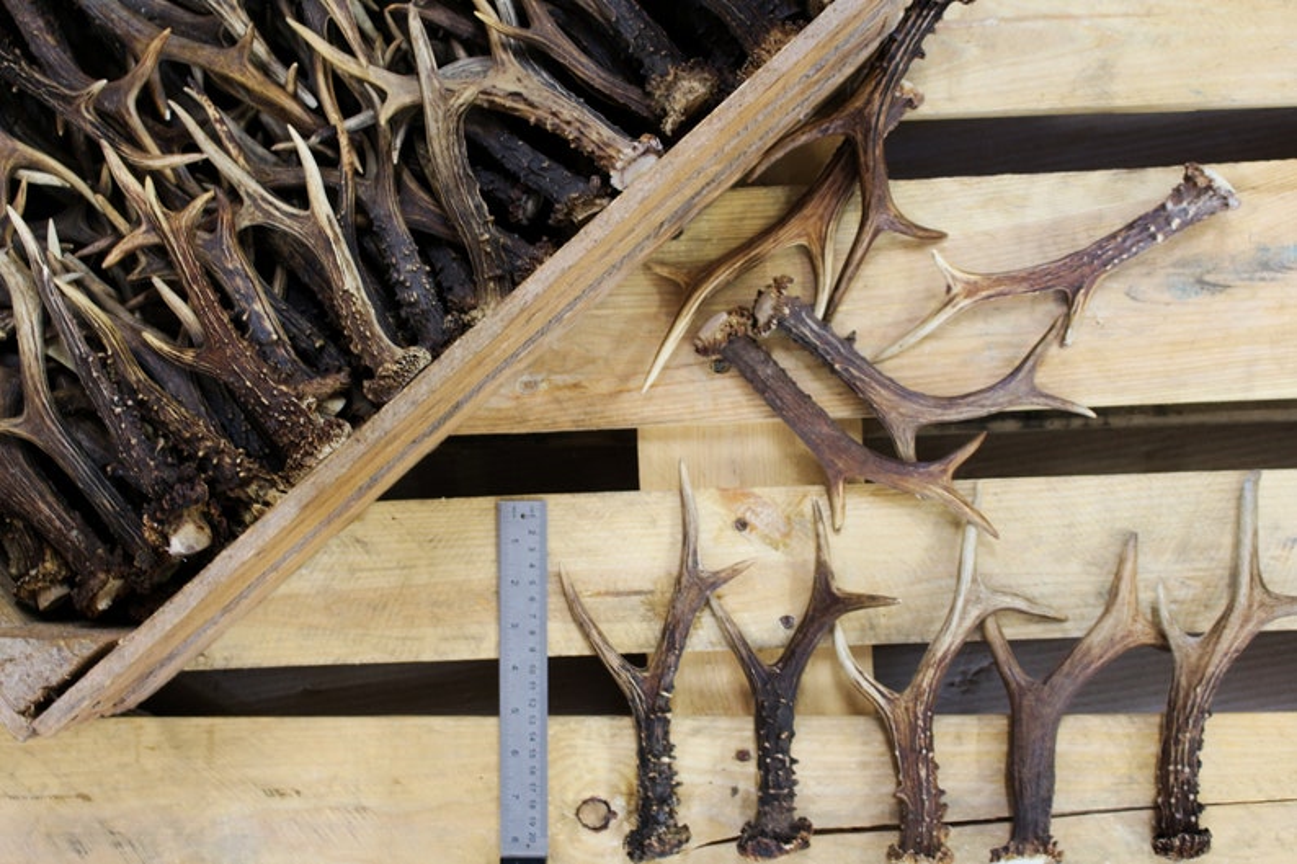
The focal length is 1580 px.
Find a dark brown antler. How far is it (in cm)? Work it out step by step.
Pixel: (659, 691)
Opposite edges: (642, 858), (681, 463)
Size in pixels = sqrt((681 - 642)^2 + (858 - 463)^2) = 397 px
True size: about 22.9 cm
Distance from the camera = focal length * true size / size in pixels = 1580 * 22.9 / 397 = 91.1 cm
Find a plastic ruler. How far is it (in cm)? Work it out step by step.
Pixel: (523, 678)
Opposite edges: (523, 502), (523, 858)
Size in pixels = 858 - 502 = 356 px
True size: about 21.0 cm
Distance from the camera = focal length * true size / size in pixels = 1580 * 21.0 / 356 = 93.2 cm
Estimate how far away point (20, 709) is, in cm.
80.5
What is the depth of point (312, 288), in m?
0.854
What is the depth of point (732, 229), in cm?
92.5
